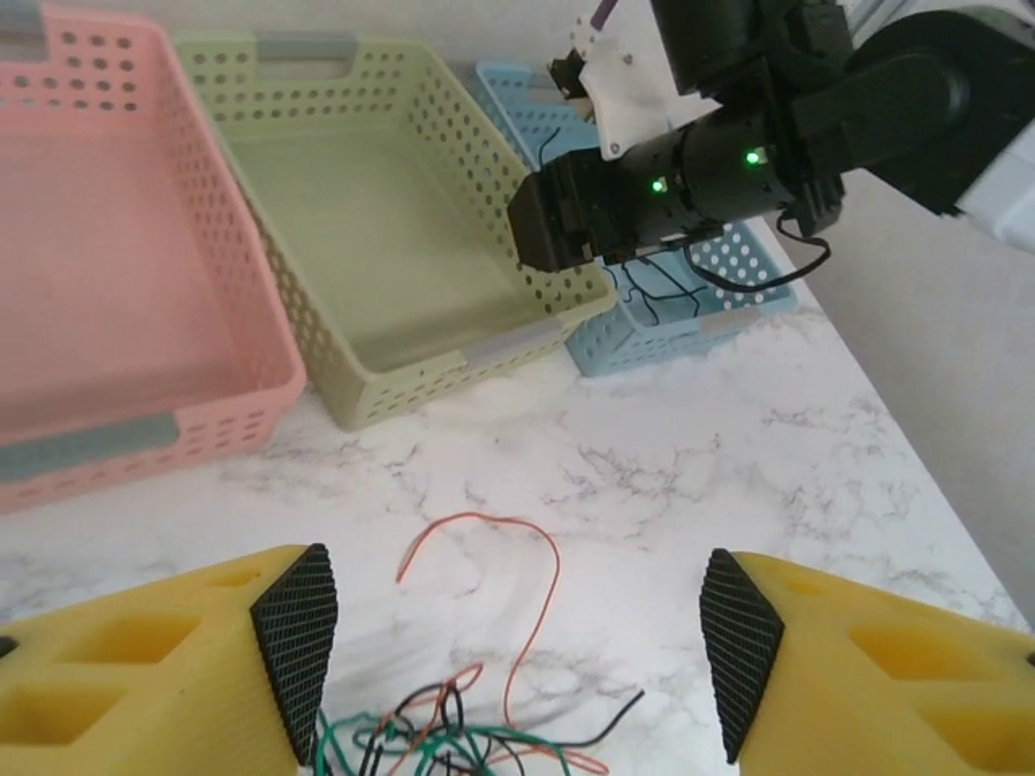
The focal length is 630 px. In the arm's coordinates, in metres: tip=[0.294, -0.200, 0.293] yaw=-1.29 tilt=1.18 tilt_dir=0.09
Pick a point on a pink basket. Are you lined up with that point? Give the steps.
Pink basket: pixel (146, 322)
Spot straight below the gripper: (282, 752)
Offset right in the picture ≈ -0.131 m
Offset up in the picture ≈ 0.223 m
Picture right, in the arm's axes = (cos(yaw), sin(yaw)) = (cos(-1.29), sin(-1.29)) = (0.277, -0.961)
Picture up, in the arm's axes = (-sin(yaw), cos(yaw)) = (0.961, 0.277)
Move = offset right × picture right + offset up × picture up = -0.131 × (0.277, -0.961) + 0.223 × (0.961, 0.277) = (0.178, 0.188) m
New position = tip + move = (0.294, -0.200) + (0.178, 0.188) = (0.472, -0.012) m
Distance to move = √(0.178² + 0.188²) = 0.259 m
Lined up (within 0.02 m)? 0.259 ≥ 0.02, so no
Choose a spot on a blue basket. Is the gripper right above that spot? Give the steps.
Blue basket: pixel (641, 332)
Spot straight below the gripper: (282, 752)
Offset right in the picture ≈ 0.180 m
Offset up in the picture ≈ 0.264 m
Picture right, in the arm's axes = (cos(yaw), sin(yaw)) = (cos(-1.29), sin(-1.29)) = (0.277, -0.961)
Picture up, in the arm's axes = (-sin(yaw), cos(yaw)) = (0.961, 0.277)
Move = offset right × picture right + offset up × picture up = 0.180 × (0.277, -0.961) + 0.264 × (0.961, 0.277) = (0.304, -0.100) m
New position = tip + move = (0.294, -0.200) + (0.304, -0.100) = (0.598, -0.300) m
Distance to move = √(0.304² + (-0.100)²) = 0.320 m
Lined up (within 0.02 m)? 0.320 ≥ 0.02, so no
